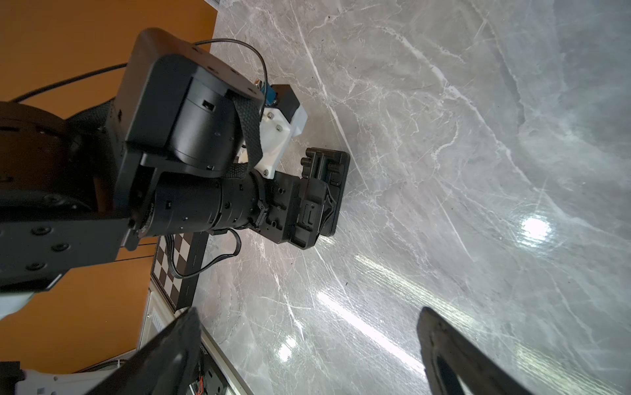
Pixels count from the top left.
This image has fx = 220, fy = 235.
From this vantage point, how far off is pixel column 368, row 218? Its depth is about 29.0 centimetres.
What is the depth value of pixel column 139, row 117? The depth is 11.6 centimetres.
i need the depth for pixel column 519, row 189 The depth is 20.7 centimetres.
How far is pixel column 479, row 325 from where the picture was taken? Depth: 21.7 centimetres.
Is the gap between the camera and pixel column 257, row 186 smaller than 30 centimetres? yes
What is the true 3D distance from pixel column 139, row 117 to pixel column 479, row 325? Around 31.9 centimetres.
